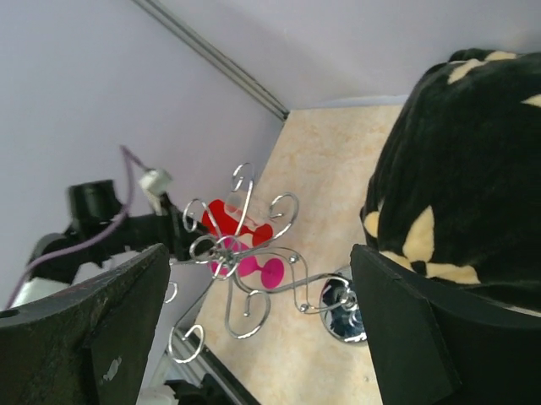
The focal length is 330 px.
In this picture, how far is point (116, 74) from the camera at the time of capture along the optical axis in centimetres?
74.9

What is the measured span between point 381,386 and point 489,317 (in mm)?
60

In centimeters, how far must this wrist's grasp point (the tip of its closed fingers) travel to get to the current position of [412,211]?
33.6

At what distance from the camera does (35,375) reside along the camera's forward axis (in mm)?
62

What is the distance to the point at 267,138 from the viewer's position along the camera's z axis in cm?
103.6

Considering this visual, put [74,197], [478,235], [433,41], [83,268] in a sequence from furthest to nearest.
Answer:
[83,268]
[433,41]
[74,197]
[478,235]

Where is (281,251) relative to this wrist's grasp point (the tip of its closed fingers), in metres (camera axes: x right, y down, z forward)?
(0.031, 0.092, 0.649)

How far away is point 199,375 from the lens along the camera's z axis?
0.822 m

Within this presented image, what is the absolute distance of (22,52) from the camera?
25.37 inches

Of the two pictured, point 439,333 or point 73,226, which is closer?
point 439,333

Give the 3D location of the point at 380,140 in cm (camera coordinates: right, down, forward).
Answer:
(24.1, -14.1, 72.1)

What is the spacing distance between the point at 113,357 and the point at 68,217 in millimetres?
774

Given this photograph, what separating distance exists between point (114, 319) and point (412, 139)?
43.9 cm

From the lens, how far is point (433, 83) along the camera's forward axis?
1.520 ft

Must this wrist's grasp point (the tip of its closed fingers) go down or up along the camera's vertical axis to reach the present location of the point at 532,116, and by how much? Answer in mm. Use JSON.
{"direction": "up", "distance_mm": 111}

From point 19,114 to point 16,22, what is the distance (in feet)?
0.563

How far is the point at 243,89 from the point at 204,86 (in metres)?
0.119

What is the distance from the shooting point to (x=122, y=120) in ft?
2.543

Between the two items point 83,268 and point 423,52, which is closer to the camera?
point 423,52

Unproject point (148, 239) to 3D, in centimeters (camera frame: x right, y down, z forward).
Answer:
(-19.9, 5.6, 54.0)

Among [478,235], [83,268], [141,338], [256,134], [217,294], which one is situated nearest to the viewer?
[141,338]

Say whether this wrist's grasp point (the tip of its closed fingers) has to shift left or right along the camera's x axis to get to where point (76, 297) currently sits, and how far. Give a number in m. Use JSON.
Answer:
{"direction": "left", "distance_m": 0.047}

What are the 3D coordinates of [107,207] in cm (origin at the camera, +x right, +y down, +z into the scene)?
(-25.6, 0.4, 51.8)

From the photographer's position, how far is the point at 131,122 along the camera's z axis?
2.583 ft

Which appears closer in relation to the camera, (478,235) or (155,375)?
(478,235)

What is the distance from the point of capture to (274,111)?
3.341ft

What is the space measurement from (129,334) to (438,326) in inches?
3.49
